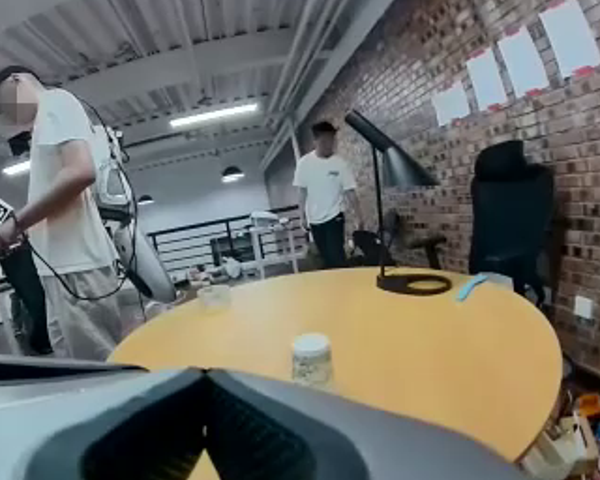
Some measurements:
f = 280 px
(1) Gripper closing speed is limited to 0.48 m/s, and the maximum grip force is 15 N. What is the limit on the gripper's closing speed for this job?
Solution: 0.48 m/s
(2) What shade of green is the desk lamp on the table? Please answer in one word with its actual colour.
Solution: Black
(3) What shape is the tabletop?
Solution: The tabletop is rounded.
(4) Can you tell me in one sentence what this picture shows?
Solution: A gripper faces a yellow table with a dark desk lamp and a few small items on it, while two people in white T-shirts stand beyond it in a room with a brick wall.
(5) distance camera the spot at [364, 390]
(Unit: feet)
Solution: about 1.4 ft
